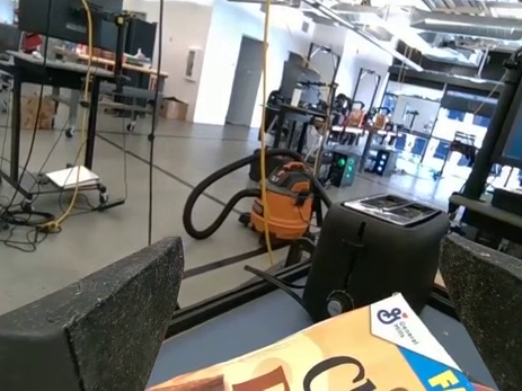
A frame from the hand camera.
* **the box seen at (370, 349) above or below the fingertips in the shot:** Below.
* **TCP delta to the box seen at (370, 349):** Right: 5 centimeters, down: 13 centimeters and forward: 10 centimeters.
